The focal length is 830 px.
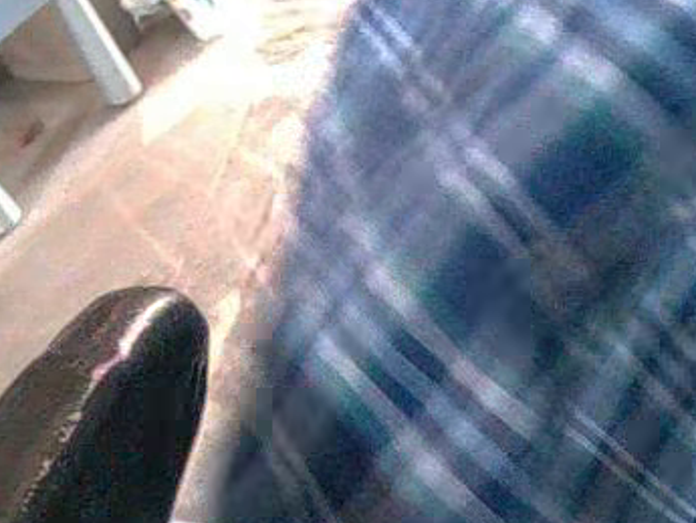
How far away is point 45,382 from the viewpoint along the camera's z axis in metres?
0.076

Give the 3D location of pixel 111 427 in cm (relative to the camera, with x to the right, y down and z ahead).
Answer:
(-2.1, 1.5, 7.4)

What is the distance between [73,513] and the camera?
0.067 metres

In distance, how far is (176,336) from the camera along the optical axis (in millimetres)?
92

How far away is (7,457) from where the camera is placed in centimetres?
6.6

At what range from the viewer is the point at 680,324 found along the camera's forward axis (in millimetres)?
110

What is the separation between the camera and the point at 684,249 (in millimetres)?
105

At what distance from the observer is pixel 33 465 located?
6.5 cm

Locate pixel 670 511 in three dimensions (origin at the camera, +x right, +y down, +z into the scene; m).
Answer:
(0.049, 0.038, 0.121)

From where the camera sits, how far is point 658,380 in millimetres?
111

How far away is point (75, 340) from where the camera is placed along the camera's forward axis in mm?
84

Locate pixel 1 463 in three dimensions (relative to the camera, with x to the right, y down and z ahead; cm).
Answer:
(-2.7, 1.6, 6.6)
